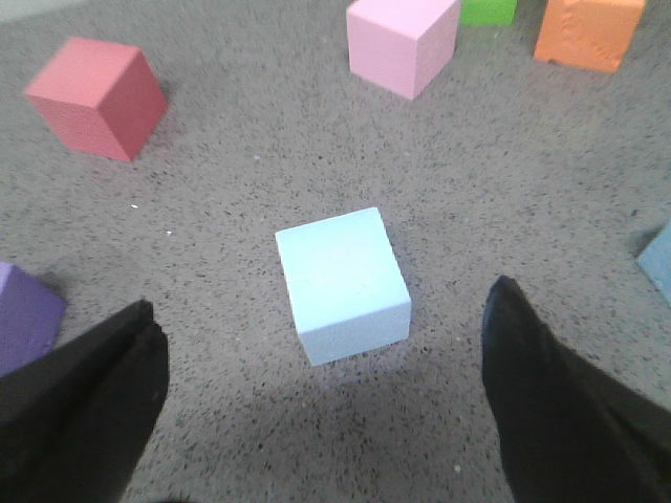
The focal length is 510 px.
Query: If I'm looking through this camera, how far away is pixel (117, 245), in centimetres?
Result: About 35.7 cm
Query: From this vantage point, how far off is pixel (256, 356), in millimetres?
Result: About 308 mm
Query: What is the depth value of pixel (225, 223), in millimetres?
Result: About 359 mm
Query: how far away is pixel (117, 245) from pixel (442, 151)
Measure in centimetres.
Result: About 23.9 cm
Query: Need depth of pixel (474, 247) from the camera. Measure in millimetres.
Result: About 332 mm
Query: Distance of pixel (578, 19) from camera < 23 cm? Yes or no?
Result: No
